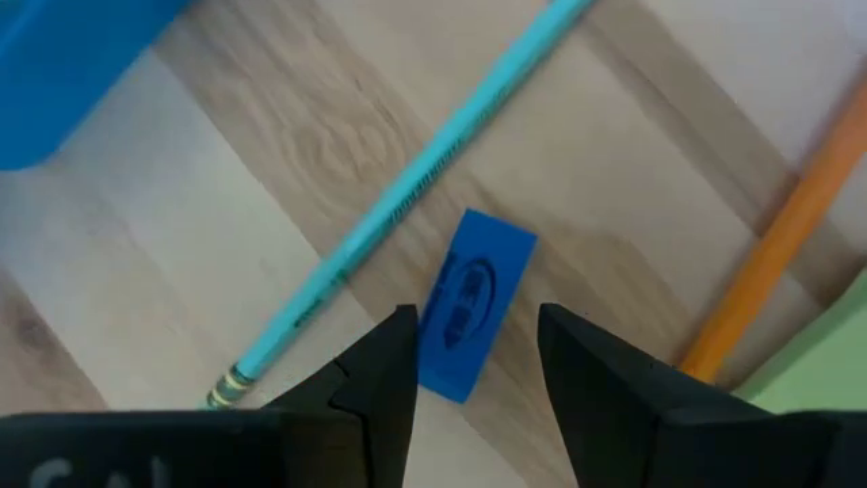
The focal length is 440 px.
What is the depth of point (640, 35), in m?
0.112
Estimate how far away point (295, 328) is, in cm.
12.9
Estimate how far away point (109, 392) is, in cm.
14.4
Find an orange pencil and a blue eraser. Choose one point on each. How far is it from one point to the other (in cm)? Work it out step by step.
Orange pencil: pixel (778, 244), depth ~ 10.4 cm
Blue eraser: pixel (472, 301), depth ~ 11.6 cm
Difference in the image plane ~ 7.4 cm
Depth difference = 11.6 - 10.4 = 1.2 cm
Straight-line distance = sqrt(difference in the image plane**2 + depth difference**2) = sqrt(7.4**2 + 1.2**2) = 7.5 cm
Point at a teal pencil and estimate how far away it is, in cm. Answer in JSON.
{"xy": [405, 204], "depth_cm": 12.2}
